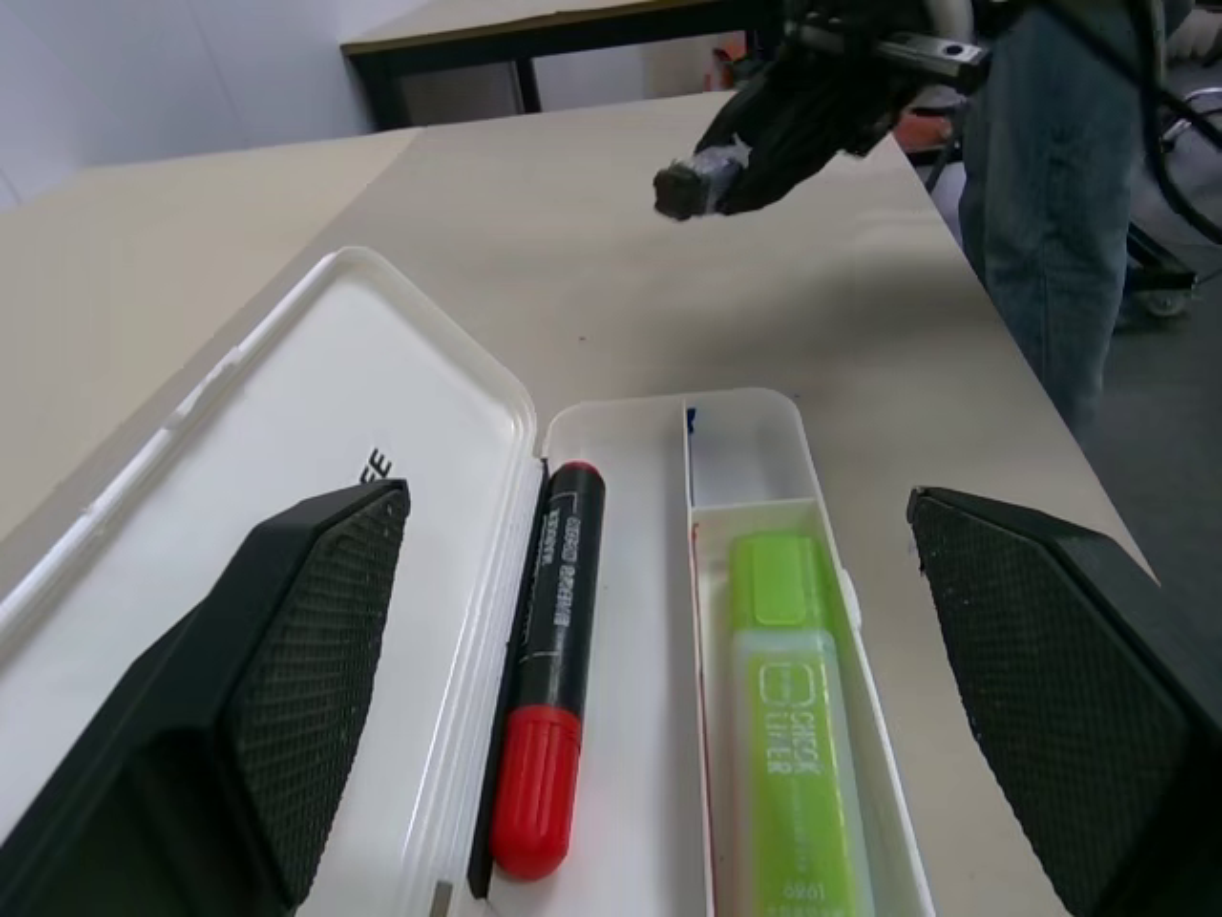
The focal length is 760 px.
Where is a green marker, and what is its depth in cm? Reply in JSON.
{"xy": [799, 841], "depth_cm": 15.7}
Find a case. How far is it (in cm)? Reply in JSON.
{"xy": [354, 386], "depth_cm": 19.9}
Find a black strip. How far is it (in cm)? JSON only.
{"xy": [482, 851], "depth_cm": 17.2}
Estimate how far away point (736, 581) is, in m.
0.217
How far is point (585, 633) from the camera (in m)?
0.211
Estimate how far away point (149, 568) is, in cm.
13.4
